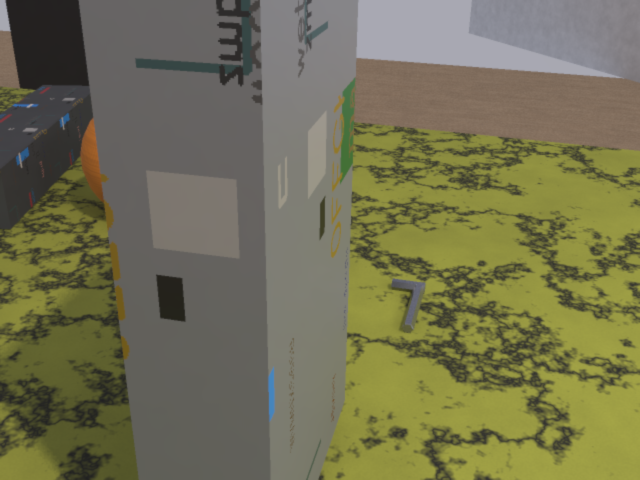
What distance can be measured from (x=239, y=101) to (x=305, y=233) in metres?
0.06

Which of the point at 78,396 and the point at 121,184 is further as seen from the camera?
the point at 78,396

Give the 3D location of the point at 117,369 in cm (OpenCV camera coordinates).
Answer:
(-8.7, 5.6, 31.4)

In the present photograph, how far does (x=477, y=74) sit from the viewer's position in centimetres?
450.4

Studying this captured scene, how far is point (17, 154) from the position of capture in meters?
0.45

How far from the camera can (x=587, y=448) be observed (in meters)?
0.27

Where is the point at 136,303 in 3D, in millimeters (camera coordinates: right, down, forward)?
(-43, 15, 173)

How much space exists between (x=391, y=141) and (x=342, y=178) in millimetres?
375

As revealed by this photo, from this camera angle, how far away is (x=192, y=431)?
0.19 meters

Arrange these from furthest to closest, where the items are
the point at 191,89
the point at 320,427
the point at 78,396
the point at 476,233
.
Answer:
the point at 476,233, the point at 78,396, the point at 320,427, the point at 191,89

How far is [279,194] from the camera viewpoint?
6.46 inches

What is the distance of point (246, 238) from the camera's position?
158 millimetres

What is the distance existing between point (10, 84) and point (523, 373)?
434.1cm

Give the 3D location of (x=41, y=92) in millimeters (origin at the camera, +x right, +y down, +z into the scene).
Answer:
(-220, -116, 576)

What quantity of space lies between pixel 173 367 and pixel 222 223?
1.69 inches

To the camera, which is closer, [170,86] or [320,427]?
[170,86]

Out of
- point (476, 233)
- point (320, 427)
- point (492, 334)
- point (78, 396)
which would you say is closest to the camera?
point (320, 427)

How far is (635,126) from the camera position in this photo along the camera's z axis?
11.628 ft

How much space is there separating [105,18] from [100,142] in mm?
26

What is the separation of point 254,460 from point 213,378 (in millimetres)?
26

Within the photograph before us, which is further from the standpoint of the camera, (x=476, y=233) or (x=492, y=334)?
(x=476, y=233)

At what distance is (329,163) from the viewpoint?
0.21m

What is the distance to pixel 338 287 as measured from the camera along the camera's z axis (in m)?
0.25
